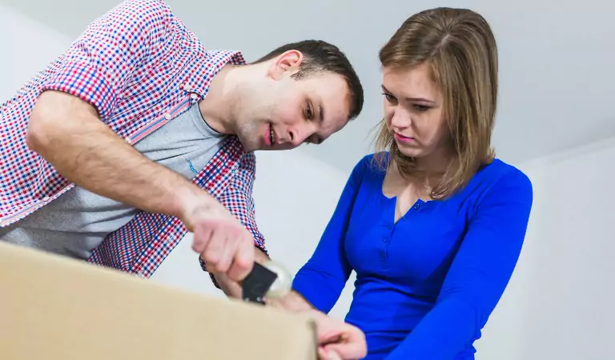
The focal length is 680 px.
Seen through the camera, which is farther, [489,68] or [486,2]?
[486,2]

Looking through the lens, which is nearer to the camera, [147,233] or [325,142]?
[147,233]

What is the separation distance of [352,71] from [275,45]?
23.6 inches

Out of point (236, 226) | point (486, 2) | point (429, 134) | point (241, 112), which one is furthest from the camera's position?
point (486, 2)

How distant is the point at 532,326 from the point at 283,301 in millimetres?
1190

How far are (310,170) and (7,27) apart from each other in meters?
0.95

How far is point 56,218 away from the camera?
1127 mm

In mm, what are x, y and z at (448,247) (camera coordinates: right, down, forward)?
(200, 96, 972)

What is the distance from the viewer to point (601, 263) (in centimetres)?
185

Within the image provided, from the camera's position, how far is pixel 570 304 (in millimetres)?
1891

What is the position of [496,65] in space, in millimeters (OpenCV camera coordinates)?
(289, -176, 1046)

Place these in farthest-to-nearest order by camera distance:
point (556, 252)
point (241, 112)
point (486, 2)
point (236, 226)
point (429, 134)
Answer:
point (556, 252) → point (486, 2) → point (241, 112) → point (429, 134) → point (236, 226)

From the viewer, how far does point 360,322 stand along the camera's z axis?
3.32 feet

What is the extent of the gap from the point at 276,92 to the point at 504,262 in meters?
0.48

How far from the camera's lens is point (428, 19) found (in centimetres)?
102

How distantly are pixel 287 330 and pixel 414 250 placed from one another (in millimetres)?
585

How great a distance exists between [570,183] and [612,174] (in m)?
0.13

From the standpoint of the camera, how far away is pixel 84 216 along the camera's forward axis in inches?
44.9

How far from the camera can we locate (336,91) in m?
1.21

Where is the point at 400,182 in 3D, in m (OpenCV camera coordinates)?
(0.15, 0.00, 1.10)

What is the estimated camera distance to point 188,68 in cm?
119

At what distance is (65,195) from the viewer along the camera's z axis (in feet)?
3.65
